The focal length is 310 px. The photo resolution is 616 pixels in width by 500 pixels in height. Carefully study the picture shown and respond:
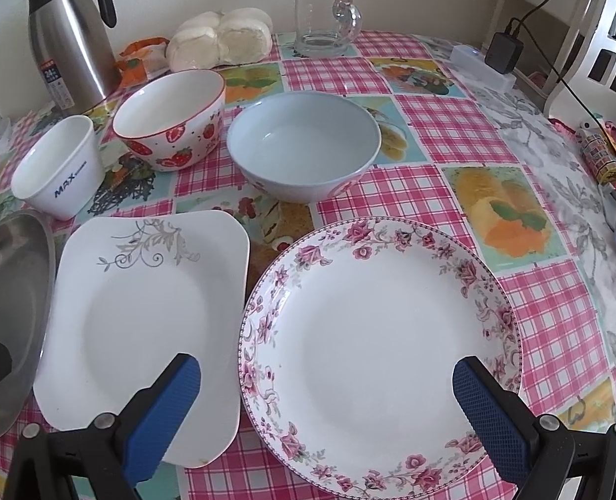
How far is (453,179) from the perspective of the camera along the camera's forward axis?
0.26m

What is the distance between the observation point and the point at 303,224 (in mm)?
238

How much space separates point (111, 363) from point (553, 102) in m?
0.64

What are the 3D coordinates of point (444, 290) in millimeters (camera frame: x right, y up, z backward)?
(97, -28, -201)

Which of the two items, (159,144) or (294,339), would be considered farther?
(159,144)

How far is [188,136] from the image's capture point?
0.749ft

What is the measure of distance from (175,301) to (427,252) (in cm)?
18.3

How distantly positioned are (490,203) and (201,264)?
0.26 meters

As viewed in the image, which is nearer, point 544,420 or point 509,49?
point 544,420

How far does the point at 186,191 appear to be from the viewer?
0.26 meters

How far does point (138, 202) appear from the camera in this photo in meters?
0.25

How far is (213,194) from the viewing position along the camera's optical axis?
0.25 m

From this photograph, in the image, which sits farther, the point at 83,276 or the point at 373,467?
the point at 83,276

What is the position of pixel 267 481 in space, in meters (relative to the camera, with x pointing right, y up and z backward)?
(-0.027, -0.140, -0.145)

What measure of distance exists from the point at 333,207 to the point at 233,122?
10.7 cm

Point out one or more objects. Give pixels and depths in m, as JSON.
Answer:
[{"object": "floral plate", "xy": [380, 354], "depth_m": 0.184}, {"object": "square plate", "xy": [145, 310], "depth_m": 0.196}]

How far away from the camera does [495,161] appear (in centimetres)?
28.1

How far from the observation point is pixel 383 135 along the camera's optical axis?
0.953ft
